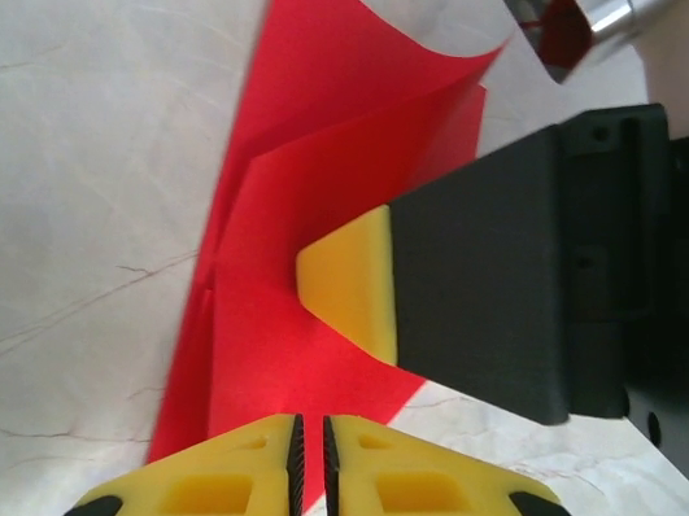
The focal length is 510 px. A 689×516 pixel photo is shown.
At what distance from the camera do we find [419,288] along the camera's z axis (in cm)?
10.8

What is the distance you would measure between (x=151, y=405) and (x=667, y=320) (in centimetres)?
11.3

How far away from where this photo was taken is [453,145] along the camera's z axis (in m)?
0.18

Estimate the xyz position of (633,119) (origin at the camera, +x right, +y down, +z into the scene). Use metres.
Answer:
(0.056, -0.027, 0.102)

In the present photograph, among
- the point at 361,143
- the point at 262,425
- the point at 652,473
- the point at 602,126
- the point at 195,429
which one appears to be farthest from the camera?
the point at 652,473

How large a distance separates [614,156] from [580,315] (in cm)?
3.3

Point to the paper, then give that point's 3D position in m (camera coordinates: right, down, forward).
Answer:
(291, 130), at (-0.015, -0.036, 0.143)

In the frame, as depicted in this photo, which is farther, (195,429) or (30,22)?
(195,429)

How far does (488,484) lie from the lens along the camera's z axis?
0.07 m

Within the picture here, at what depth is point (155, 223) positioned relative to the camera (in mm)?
121

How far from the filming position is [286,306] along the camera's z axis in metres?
0.14

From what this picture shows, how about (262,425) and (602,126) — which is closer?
(262,425)

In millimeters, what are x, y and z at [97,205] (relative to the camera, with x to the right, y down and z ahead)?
(-56, -12, 113)

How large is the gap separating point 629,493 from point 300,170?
0.24 metres

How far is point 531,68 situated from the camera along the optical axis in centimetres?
21.1

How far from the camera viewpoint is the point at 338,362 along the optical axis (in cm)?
15.4

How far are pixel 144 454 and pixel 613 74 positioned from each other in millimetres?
259

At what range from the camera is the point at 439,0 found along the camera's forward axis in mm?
179
